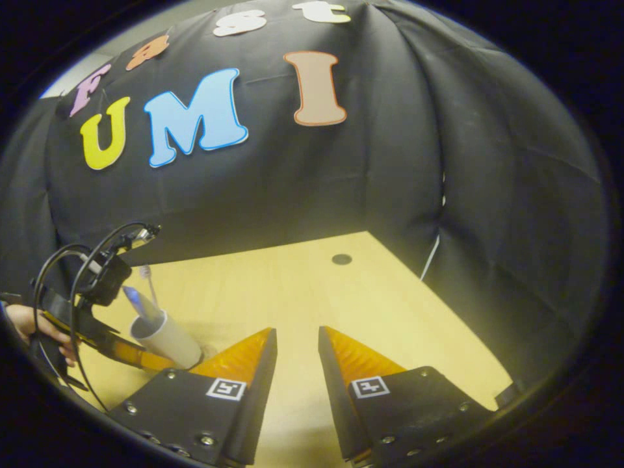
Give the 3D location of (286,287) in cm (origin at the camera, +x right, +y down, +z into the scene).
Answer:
(-5.2, 12.5, 41.5)

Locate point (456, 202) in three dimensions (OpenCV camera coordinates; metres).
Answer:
(0.429, -0.108, 0.506)

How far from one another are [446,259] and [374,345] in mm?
490

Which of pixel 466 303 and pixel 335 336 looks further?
pixel 466 303

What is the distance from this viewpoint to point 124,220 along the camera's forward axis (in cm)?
52.5

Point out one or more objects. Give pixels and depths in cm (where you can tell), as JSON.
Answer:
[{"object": "cup", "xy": [163, 338]}, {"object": "black cloth wall", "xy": [337, 181], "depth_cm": 58.4}, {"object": "toothbrush", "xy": [147, 276]}]

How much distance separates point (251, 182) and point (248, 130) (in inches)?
6.80

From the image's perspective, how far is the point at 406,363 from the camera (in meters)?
0.221

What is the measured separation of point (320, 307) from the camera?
350 millimetres

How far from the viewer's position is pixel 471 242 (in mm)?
470

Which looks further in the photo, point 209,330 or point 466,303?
point 466,303

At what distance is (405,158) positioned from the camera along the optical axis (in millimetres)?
551

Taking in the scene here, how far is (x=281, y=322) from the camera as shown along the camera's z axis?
31.9 centimetres

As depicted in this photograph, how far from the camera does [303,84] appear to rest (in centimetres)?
44.5

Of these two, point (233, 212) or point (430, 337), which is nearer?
point (430, 337)

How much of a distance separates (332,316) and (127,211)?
752 millimetres

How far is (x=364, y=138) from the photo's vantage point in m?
0.536

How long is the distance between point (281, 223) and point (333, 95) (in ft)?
1.527
